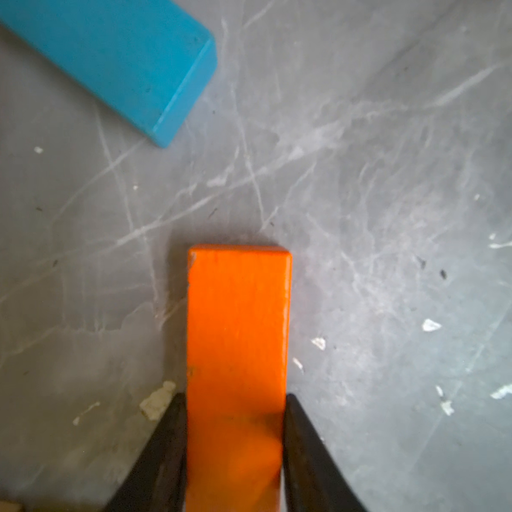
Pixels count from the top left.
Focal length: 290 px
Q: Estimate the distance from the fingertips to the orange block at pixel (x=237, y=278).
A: The gap is 4.6 cm.
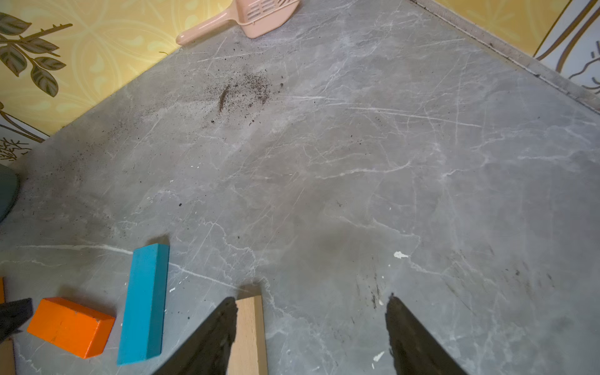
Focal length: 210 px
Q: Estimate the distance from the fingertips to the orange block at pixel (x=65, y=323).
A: The gap is 26.8 cm.
